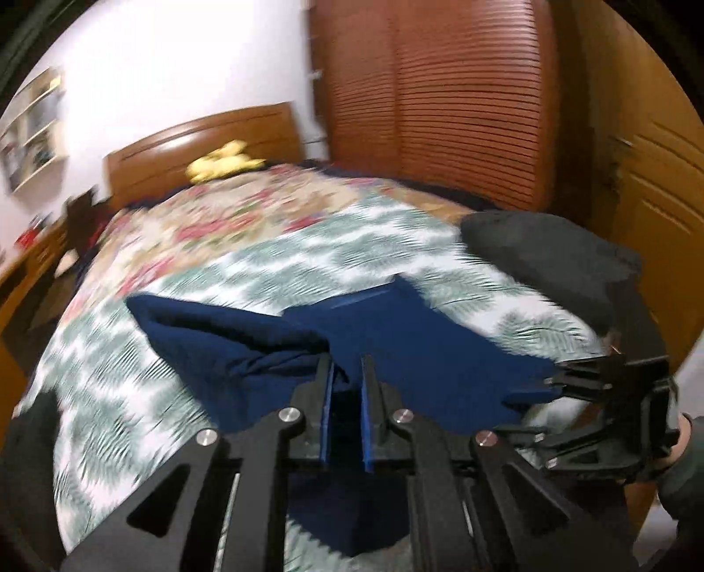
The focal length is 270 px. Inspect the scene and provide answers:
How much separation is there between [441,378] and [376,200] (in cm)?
64.6

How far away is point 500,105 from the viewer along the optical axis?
59.8cm

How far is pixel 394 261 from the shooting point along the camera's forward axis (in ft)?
1.877

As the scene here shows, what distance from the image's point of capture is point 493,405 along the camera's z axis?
0.242 metres

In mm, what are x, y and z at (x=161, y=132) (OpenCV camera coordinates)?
(-1314, -1122, 1293)

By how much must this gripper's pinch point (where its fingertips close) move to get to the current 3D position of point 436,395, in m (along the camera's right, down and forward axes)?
(0.097, 0.080, 0.143)

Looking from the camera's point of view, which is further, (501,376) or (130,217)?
(130,217)

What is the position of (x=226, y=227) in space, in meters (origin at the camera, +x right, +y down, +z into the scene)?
(-0.452, -0.240, 0.902)

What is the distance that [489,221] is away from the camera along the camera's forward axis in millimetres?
462

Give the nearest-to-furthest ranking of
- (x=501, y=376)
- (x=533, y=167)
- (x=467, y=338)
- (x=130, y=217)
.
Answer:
(x=501, y=376)
(x=467, y=338)
(x=533, y=167)
(x=130, y=217)

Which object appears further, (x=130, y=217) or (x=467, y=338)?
(x=130, y=217)

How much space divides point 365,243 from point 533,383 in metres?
0.510

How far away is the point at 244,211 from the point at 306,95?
143.7 centimetres

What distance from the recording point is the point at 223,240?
79.2 cm

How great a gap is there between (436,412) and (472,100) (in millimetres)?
948

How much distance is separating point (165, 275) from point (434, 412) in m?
0.733

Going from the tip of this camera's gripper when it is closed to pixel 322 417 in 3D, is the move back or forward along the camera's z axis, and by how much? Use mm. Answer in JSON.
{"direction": "back", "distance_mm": 47}

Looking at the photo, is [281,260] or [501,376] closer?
[501,376]

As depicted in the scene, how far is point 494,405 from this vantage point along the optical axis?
0.790ft

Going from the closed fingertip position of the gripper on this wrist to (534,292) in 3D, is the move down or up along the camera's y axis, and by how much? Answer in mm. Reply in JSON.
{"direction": "up", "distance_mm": 34}

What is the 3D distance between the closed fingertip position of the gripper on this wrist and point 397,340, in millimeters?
233

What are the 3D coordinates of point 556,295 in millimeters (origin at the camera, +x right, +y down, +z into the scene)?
(351, 4, 358)

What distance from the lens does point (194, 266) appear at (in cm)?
65.7

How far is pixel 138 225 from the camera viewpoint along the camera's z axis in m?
1.106

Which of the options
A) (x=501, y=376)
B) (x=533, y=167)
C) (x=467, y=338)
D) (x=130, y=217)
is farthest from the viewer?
(x=130, y=217)

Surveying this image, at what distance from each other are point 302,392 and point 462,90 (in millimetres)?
1036

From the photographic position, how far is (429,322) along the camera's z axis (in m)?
0.374
